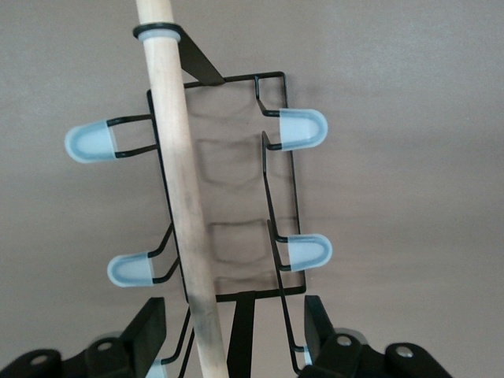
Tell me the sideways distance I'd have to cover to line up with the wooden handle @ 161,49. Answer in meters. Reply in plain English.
The left/right displacement of the wooden handle @ 161,49 relative to the tool tip is 0.027 meters to the left.
